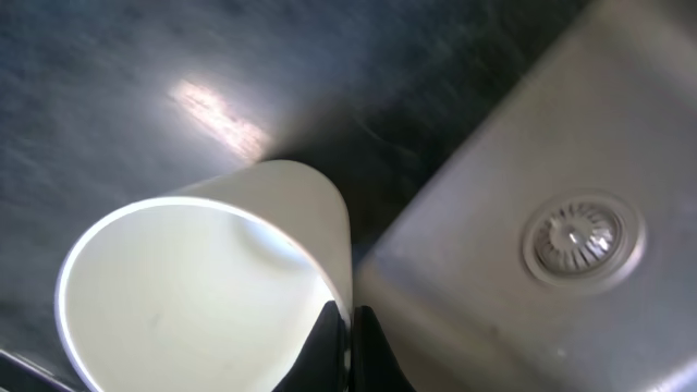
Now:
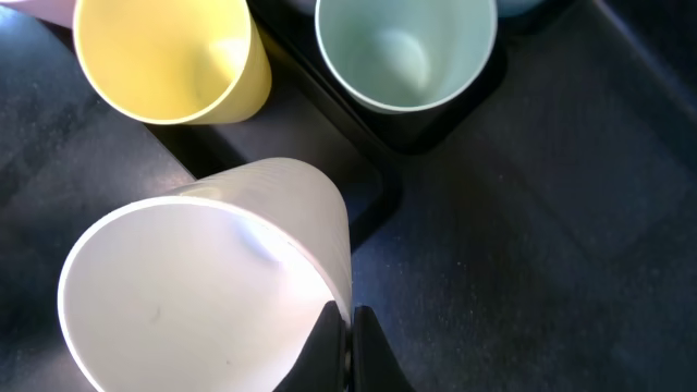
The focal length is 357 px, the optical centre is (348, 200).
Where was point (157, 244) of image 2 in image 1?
moved
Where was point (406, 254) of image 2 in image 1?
out of view
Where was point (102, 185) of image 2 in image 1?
out of view
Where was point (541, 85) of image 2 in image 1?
out of view
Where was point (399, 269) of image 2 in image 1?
out of view
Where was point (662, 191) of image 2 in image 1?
out of view
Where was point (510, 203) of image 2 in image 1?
out of view
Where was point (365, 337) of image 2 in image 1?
on the gripper
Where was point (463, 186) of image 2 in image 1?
out of view
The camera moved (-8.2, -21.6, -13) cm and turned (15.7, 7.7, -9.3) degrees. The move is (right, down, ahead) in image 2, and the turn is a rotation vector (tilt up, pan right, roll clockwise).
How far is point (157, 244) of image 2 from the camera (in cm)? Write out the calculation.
Match in image 1: it moved, so can't triangulate
Depth by eye ≈ 11.4 cm
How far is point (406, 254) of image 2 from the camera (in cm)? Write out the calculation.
Match in image 1: out of view, so can't triangulate
Depth by eye ≈ 26.1 cm
